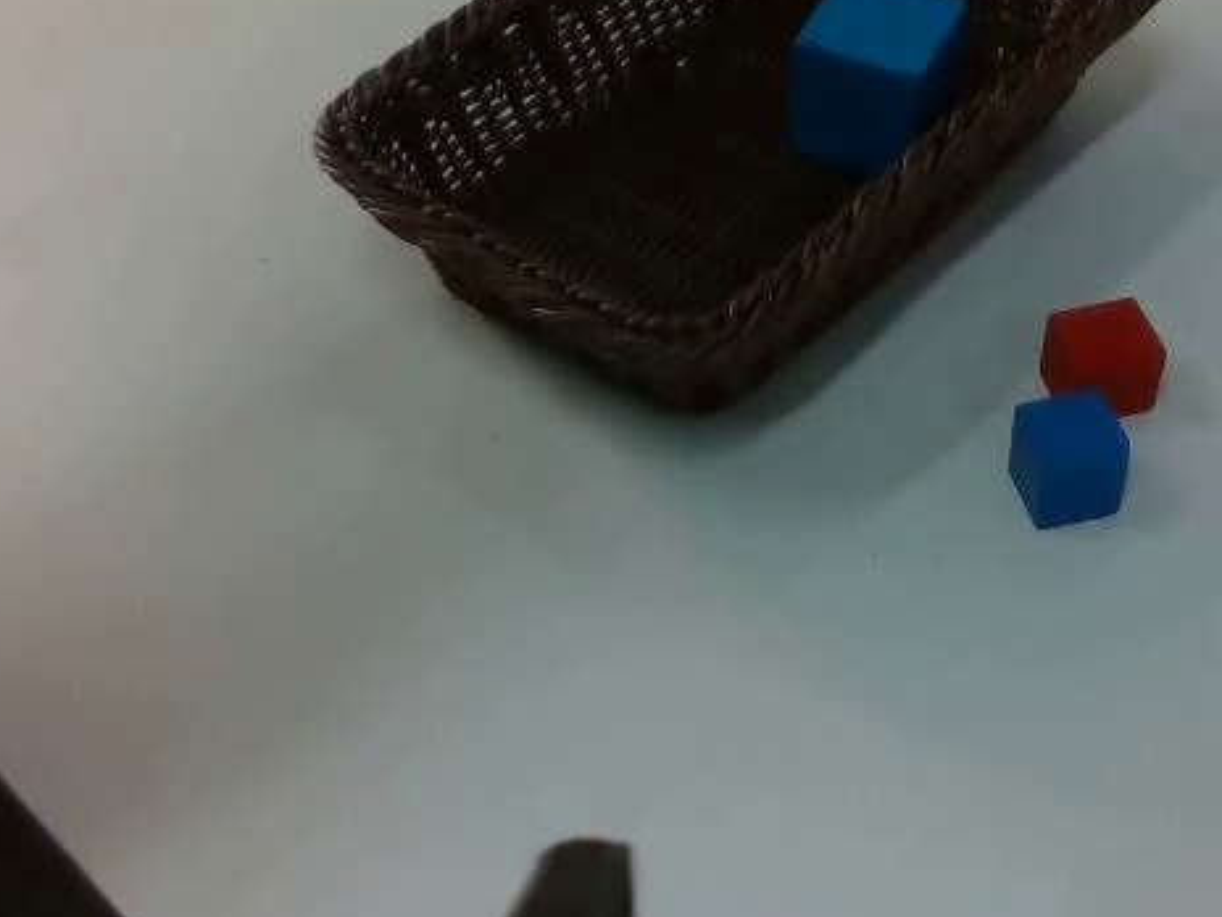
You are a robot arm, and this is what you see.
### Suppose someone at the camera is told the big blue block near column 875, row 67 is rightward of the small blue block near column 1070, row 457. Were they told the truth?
No.

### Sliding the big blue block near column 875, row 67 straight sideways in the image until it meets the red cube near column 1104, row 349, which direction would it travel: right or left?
Right.

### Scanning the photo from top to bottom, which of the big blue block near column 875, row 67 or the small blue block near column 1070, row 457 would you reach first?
The big blue block.

